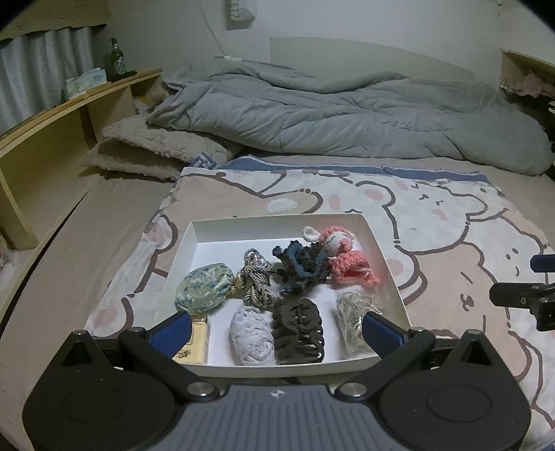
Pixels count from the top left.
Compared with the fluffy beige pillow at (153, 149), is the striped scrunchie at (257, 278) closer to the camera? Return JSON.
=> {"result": true}
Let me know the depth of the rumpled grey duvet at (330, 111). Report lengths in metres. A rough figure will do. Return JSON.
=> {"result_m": 0.77}
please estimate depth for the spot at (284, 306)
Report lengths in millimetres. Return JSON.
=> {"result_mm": 306}
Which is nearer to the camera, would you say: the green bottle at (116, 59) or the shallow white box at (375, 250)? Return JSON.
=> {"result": "shallow white box"}
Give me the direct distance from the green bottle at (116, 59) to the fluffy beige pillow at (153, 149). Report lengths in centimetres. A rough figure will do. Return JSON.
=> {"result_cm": 79}
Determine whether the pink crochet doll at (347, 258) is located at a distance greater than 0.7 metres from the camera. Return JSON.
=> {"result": false}
